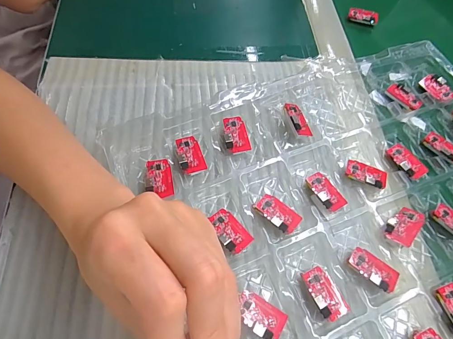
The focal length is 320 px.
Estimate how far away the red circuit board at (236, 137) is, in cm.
29.2
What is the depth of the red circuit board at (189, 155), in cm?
27.9
